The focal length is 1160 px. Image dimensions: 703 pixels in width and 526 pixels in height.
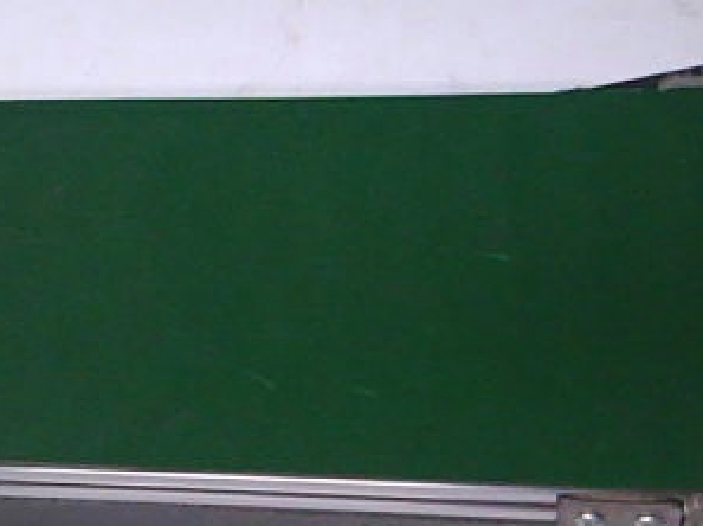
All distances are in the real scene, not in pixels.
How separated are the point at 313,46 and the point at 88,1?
0.12 meters

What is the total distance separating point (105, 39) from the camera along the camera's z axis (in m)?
0.54

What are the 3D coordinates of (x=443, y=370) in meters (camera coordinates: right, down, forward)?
(0.027, 0.032, 0.342)

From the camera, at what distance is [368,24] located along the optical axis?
0.53 meters

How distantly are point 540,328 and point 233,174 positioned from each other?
118mm

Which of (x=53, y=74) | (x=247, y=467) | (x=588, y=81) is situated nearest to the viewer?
(x=247, y=467)

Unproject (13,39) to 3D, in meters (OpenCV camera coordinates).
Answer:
(-0.158, -0.104, 0.547)

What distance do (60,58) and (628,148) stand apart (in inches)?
10.89

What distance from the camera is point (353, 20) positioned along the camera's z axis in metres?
0.53

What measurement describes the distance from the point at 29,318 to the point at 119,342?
32 mm

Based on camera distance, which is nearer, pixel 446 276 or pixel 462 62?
pixel 446 276

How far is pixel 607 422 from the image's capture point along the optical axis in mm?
327

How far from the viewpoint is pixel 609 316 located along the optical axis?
1.140 feet

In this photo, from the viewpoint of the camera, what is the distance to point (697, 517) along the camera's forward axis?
1.018 feet

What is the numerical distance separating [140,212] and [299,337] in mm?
76

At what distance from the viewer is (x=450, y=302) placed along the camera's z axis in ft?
1.17

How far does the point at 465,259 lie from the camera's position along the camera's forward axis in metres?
0.36

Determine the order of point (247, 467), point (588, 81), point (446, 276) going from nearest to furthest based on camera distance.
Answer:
point (247, 467) → point (446, 276) → point (588, 81)

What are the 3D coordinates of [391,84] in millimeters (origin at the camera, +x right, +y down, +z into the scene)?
(17, -76, 504)

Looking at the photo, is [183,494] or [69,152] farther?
[69,152]

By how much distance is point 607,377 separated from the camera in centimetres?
33.5

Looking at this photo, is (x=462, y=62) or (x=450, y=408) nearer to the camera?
(x=450, y=408)

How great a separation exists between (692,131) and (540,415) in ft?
0.38
